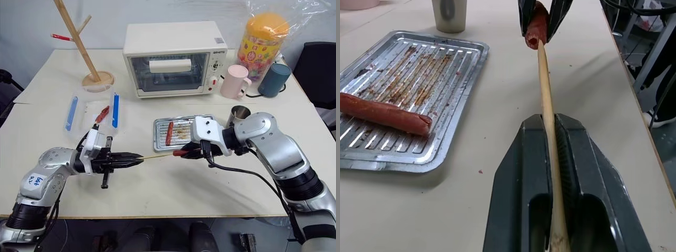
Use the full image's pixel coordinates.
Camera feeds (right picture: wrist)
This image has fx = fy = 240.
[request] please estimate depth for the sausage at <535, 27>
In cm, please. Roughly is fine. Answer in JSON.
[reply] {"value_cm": 16}
